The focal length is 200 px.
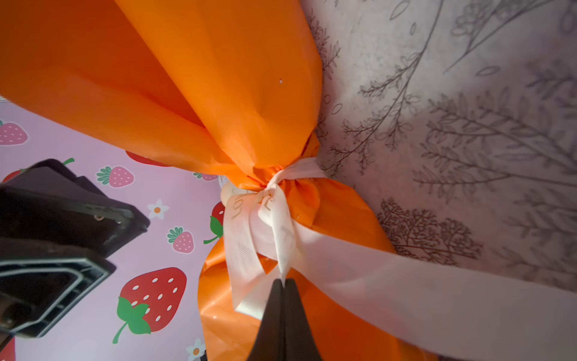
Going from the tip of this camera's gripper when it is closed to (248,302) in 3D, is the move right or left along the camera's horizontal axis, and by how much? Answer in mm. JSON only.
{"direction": "left", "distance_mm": 18}

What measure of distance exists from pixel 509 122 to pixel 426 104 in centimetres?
2.7

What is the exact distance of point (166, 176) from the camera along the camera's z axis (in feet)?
2.32

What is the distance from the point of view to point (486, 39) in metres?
0.07

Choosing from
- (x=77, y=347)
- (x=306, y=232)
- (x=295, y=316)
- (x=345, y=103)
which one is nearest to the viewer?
(x=295, y=316)

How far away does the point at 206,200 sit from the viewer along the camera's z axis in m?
0.74

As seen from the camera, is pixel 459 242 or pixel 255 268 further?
pixel 255 268

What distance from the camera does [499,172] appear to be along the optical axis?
7.3 cm

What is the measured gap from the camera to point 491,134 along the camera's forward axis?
0.237 feet

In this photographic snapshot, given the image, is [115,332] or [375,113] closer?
[375,113]

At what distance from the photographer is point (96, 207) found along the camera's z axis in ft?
0.34

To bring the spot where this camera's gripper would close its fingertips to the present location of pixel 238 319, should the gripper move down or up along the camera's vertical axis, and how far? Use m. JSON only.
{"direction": "down", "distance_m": 0.033}

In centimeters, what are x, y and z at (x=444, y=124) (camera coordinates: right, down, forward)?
(6.6, -2.0, 8.4)

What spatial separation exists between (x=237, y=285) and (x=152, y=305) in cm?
71.6

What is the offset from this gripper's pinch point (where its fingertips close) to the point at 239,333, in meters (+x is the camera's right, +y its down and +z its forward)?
(-0.028, 0.041, 0.032)

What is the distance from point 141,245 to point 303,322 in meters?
0.75

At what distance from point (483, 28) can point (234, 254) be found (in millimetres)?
139

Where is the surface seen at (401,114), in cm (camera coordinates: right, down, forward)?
(5.6, -2.8, 9.9)

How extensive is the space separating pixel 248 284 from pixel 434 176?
0.10 m

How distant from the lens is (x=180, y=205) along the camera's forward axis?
2.317ft

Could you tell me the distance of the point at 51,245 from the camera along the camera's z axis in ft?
0.29

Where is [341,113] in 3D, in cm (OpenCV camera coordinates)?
(3.7, -3.8, 13.4)

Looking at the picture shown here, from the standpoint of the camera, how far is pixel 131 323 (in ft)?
1.96

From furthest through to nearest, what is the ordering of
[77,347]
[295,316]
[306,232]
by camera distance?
[77,347] > [306,232] > [295,316]

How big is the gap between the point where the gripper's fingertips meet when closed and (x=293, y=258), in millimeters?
15

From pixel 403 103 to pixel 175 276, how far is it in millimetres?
778

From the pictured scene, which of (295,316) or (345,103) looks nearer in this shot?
(295,316)
